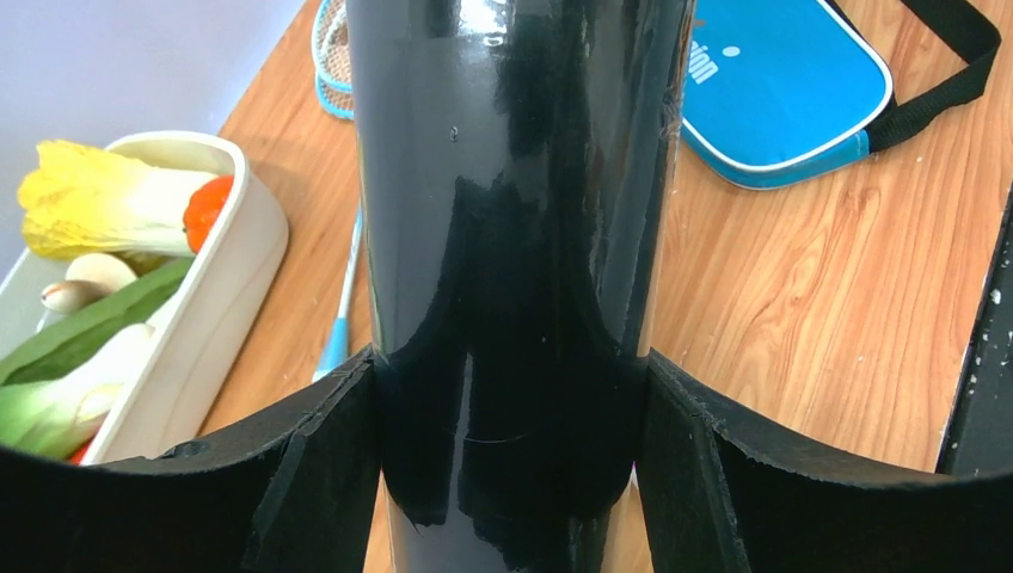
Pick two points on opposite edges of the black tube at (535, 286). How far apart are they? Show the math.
True span ≈ 5.7 cm
Opposite edges: (372, 286), (650, 286)
Apparent span = 650 - 372 = 278 px
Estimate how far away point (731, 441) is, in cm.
8.1
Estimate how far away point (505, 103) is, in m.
0.081
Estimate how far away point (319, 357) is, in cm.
39.8
